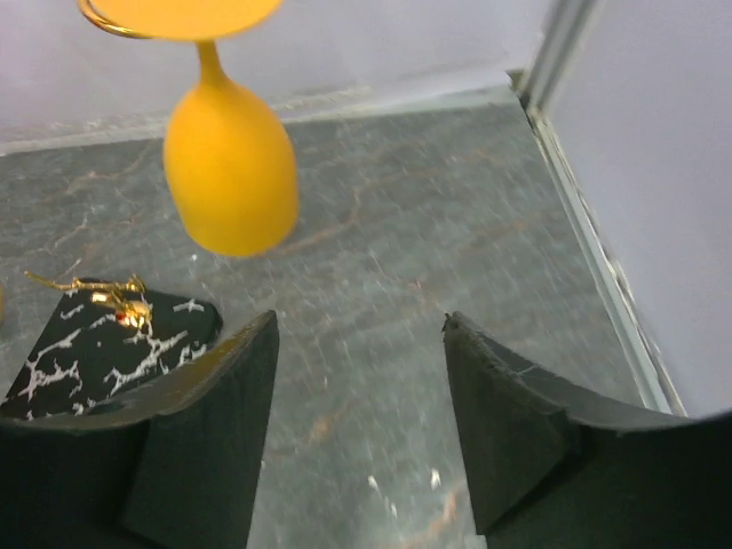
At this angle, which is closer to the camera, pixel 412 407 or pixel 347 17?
pixel 412 407

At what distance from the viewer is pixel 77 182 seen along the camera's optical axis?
1.521ft

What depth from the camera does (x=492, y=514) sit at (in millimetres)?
95

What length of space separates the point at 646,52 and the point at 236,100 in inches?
13.96

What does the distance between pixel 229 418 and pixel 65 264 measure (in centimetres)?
41.6

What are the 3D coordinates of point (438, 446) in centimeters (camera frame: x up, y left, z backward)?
(-13.4, -5.7, -34.9)

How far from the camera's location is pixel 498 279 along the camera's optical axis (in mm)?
416

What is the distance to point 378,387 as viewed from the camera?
37.0cm

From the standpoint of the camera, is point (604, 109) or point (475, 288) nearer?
point (475, 288)

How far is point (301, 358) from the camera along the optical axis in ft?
1.248

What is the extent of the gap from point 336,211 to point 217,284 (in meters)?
0.135

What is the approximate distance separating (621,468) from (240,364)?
0.254 feet

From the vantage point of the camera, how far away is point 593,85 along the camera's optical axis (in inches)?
17.86

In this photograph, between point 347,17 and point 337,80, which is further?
point 337,80

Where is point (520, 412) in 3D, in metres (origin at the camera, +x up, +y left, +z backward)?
(-0.024, -0.027, -0.077)

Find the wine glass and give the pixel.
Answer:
(229, 172)

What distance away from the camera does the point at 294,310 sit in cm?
40.0

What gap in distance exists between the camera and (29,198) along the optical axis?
1.490 feet
